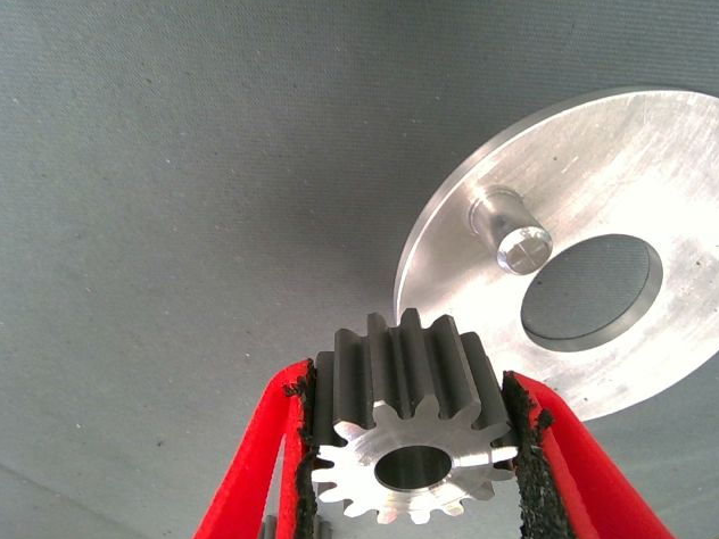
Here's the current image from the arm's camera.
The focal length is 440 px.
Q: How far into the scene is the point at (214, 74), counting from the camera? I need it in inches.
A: 4.3in.
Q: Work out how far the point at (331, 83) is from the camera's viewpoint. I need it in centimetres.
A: 11.2cm.
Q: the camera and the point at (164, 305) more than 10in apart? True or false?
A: False.
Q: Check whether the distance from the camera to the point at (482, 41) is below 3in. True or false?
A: False.
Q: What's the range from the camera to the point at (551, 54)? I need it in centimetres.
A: 11.2cm.
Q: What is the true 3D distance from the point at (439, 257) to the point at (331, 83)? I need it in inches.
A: 2.3in.
